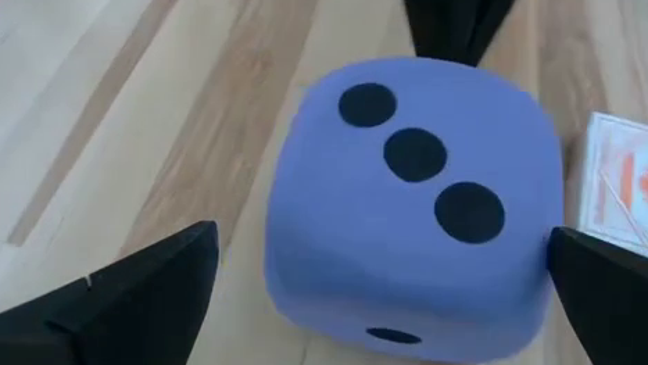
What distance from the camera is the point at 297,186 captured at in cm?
12.0

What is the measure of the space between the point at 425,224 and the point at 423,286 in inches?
0.62

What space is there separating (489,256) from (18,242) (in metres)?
0.199

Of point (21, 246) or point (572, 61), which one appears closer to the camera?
point (21, 246)

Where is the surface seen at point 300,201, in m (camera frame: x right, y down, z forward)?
(-0.006, 0.005, 0.119)

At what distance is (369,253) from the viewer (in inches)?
4.34

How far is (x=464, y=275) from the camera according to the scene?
105mm

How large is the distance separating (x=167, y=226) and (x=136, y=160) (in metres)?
0.042

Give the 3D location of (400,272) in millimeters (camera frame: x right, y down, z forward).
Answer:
(18, 21, 107)

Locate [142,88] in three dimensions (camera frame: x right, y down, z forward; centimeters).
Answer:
(-9.9, -5.2, 24.8)

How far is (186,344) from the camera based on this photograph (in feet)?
0.307

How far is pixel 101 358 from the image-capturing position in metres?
0.067

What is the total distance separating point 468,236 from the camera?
0.361 ft

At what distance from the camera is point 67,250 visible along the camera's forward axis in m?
0.201

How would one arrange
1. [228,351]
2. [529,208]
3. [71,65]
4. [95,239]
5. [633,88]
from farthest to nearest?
[71,65], [633,88], [95,239], [228,351], [529,208]

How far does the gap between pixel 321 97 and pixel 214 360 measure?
4.25 inches

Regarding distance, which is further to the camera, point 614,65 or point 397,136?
point 614,65

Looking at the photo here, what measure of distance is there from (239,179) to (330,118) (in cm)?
9.5

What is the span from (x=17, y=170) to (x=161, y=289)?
0.617 ft

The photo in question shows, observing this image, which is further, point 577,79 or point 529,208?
point 577,79

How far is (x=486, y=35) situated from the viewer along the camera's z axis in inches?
5.96

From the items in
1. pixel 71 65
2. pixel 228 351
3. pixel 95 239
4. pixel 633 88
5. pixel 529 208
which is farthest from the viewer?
pixel 71 65

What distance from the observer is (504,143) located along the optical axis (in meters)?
0.123
